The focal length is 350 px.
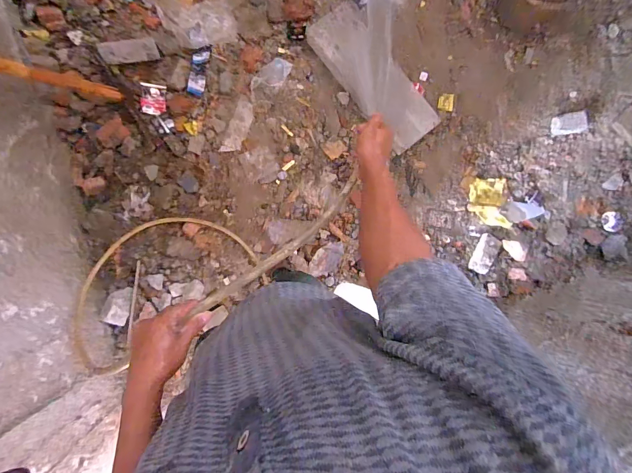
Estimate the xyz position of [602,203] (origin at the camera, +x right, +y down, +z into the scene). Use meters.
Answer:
(1.206, -0.140, 1.462)

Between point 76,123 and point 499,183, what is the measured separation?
5.467ft

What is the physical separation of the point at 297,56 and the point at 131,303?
1.133 metres

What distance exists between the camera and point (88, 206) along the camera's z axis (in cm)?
129.7

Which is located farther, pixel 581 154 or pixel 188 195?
pixel 581 154

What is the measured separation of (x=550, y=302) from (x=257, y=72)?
4.701ft

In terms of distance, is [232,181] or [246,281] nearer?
[246,281]

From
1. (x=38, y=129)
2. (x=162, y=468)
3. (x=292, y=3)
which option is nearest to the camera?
(x=162, y=468)

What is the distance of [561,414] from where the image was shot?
19.1 cm

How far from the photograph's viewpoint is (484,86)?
55.90 inches

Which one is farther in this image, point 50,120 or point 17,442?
point 50,120

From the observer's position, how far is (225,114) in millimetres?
1369

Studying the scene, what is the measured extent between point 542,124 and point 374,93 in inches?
28.18

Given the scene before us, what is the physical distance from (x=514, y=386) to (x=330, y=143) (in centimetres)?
126.5

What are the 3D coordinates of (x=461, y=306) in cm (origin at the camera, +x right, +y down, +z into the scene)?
(12.7, 6.1, 30.2)

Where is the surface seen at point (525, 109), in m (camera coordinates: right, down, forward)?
(0.872, -0.528, 1.442)

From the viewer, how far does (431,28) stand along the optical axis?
1.414 meters

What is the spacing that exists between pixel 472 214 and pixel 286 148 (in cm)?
79.1

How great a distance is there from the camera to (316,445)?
21.7cm

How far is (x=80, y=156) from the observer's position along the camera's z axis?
1.313m

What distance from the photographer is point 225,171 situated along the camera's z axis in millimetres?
1350

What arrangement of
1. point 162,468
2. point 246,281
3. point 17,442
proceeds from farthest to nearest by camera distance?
point 17,442
point 246,281
point 162,468

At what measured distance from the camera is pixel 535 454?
17.3cm
